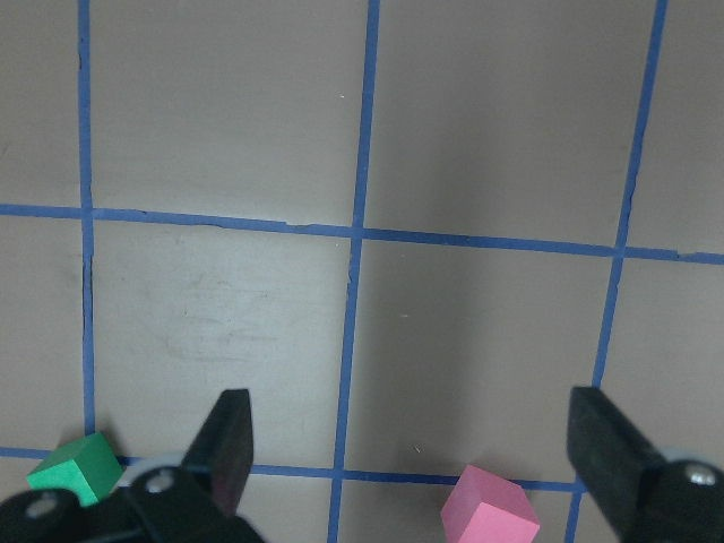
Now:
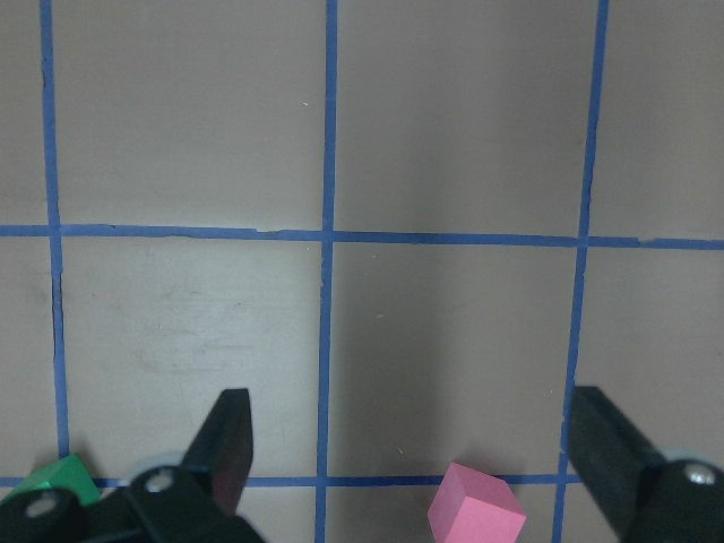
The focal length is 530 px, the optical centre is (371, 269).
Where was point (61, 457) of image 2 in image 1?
[87, 434]
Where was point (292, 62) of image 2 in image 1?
[331, 53]
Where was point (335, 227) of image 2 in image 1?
[365, 225]
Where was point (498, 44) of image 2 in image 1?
[546, 42]
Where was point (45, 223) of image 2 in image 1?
[78, 206]
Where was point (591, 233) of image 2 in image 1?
[628, 244]
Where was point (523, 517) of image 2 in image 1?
[536, 526]
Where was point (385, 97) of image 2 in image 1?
[424, 93]
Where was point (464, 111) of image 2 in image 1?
[505, 111]
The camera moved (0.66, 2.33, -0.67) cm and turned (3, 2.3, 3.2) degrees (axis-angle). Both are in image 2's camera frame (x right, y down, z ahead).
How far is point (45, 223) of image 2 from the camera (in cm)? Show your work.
Match in image 1: (78, 206)
Lens distortion: small
With the camera's turn undone = (78, 206) rotated by (-3, -2.3, -3.2) degrees = (48, 250)
Parallax in y = 250 - 223 = 27 px
Pixels from centre = 250 - 269 = -19 px
Depth = (focal length * move down - pixels from centre * move ahead) / parallax = (530 * 2.33 - (-19) * (-0.67)) / 27 = (1234.9 - 12.73) / 27 = 1222.17 / 27 = 45.3 cm
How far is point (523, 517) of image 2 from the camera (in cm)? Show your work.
Match in image 1: (536, 526)
Lens distortion: small
With the camera's turn undone = (536, 526) rotated by (-3, -2.3, -3.2) degrees = (532, 548)
Parallax in y = 548 - 517 = 31 px
Pixels from centre = 548 - 269 = 279 px
Depth = (focal length * move down - pixels from centre * move ahead) / parallax = (530 * 2.33 - 279 * (-0.67)) / 31 = (1234.9 - (-186.93)) / 31 = 1421.83 / 31 = 45.9 cm
